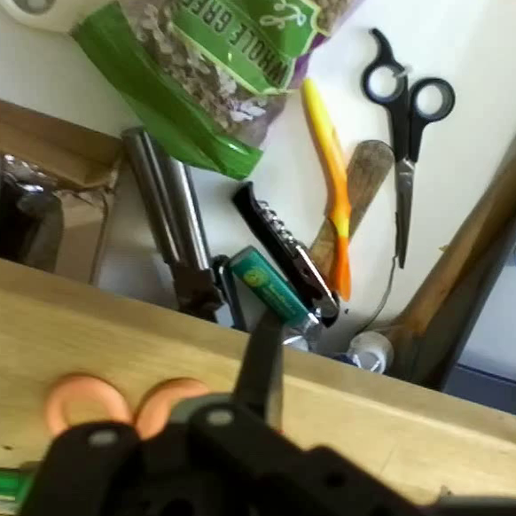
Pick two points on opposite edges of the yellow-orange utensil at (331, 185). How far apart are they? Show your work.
Real size ≈ 15.4 cm
Endpoints: (318, 93), (349, 299)
Apparent size = √((349 - 318)² + (299 - 93)²) = 208 px
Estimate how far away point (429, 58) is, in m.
0.415
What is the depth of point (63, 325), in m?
0.294
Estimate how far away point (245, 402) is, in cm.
12.4
